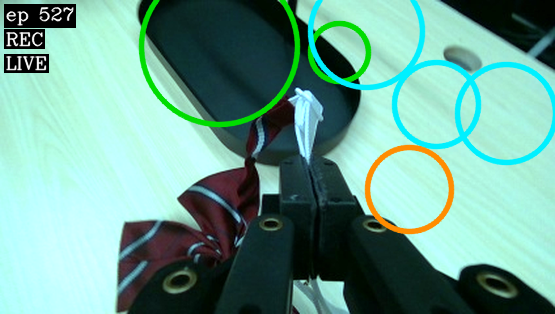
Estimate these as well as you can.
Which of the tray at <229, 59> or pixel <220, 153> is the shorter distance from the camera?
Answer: pixel <220, 153>
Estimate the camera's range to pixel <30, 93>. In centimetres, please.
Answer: 28.5
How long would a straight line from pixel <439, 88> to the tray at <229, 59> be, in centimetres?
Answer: 24.6
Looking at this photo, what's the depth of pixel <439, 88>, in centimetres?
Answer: 33.1
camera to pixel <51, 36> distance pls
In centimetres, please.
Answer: 32.9
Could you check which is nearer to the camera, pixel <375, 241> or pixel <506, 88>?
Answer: pixel <375, 241>
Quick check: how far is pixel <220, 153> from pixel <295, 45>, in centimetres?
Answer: 17.0
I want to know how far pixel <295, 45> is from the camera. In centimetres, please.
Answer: 34.2
